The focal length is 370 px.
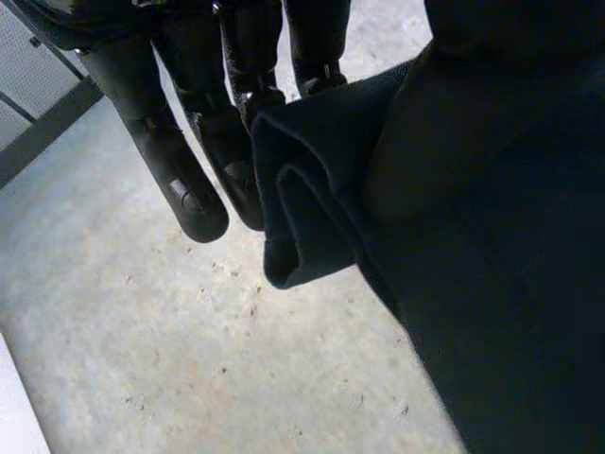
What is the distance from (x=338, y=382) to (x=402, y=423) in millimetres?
99

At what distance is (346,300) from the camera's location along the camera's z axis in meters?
0.591

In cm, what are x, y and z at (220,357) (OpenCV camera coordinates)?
(-13.8, 21.2, 61.5)

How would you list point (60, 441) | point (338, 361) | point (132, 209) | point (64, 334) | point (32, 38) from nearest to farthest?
point (338, 361), point (60, 441), point (64, 334), point (132, 209), point (32, 38)

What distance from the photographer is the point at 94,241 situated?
0.868 m

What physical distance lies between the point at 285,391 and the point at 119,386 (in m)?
0.316

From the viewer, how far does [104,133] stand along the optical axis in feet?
3.579

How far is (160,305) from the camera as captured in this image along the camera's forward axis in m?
0.712

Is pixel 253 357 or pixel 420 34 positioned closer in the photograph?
pixel 253 357

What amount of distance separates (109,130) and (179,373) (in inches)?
31.45

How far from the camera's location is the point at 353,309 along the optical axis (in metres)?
0.580

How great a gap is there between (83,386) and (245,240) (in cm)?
39.9

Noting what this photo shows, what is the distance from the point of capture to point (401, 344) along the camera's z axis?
1.738 ft

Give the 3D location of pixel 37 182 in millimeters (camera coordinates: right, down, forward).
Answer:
(-783, -142, 1081)

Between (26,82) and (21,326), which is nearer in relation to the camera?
(21,326)

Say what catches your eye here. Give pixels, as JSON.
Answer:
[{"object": "garment", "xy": [473, 237]}]

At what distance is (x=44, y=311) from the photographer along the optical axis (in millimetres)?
808

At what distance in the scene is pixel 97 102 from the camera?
120.0 centimetres
